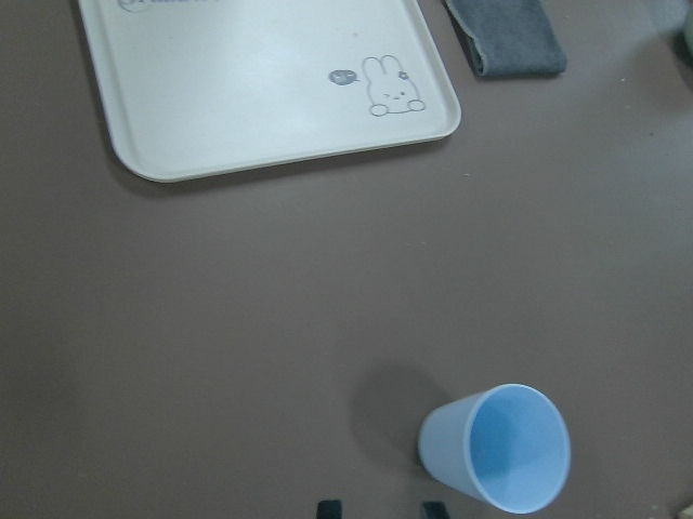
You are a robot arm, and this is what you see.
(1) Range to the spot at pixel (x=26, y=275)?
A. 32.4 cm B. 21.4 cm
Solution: A. 32.4 cm
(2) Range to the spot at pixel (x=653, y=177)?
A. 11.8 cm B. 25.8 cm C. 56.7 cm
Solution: C. 56.7 cm
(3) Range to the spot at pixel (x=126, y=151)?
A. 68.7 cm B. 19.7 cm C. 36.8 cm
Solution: C. 36.8 cm
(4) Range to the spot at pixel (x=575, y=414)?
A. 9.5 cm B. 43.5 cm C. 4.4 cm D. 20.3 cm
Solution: B. 43.5 cm
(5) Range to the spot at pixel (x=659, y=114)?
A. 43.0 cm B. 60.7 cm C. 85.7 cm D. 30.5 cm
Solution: B. 60.7 cm
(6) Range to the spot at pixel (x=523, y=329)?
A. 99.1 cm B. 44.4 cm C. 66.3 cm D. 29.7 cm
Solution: B. 44.4 cm
